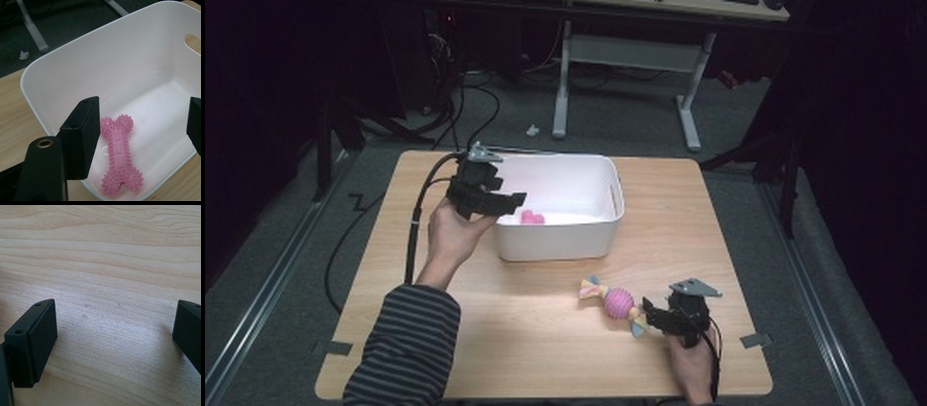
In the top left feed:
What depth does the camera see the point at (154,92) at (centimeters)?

Somewhere near 34.7 cm.

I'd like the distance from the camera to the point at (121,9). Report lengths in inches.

I'd estimate 66.1 in.

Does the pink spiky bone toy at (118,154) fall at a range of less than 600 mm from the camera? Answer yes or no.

yes

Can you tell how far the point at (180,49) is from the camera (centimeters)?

The depth is 30.9 cm.

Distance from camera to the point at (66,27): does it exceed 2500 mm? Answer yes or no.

no

